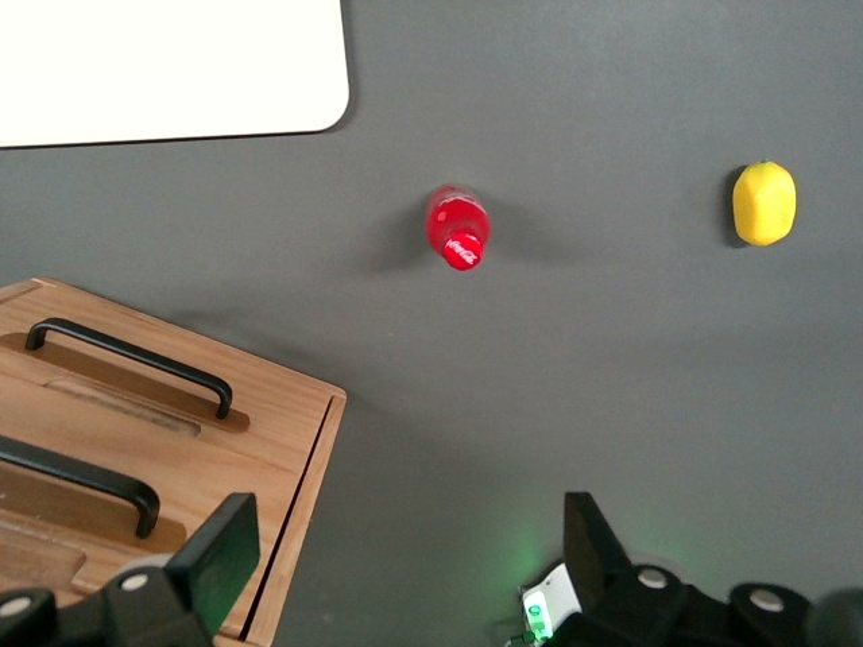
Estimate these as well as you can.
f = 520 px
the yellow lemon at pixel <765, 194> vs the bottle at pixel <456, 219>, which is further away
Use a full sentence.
Depth comparison of the yellow lemon at pixel <765, 194> and the bottle at pixel <456, 219>: the farther is the yellow lemon.
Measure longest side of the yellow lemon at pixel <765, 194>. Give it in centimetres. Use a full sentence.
The overall length of the yellow lemon at pixel <765, 194> works out to 7.9 centimetres.
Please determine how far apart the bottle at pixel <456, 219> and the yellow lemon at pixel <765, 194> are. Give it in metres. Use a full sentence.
The actual distance between the bottle at pixel <456, 219> and the yellow lemon at pixel <765, 194> is close to 0.306 metres.
